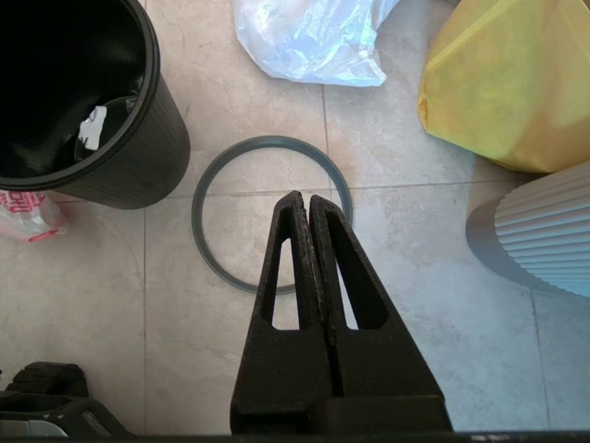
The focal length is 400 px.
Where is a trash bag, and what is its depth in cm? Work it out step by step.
Location: (306, 37)
Edges: (241, 43), (374, 43)
Size in the image = 374 - 241 = 133 px
True size ≈ 20.7 cm
Depth = focal length × true size / size in the image = 400 × 20.7 / 133 = 62.3 cm
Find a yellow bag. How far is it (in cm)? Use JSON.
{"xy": [538, 97], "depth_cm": 46.1}
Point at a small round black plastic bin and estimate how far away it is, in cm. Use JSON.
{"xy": [21, 62], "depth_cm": 51.3}
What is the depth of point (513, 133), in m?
0.510
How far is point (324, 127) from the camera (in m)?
0.649
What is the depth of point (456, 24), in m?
0.531
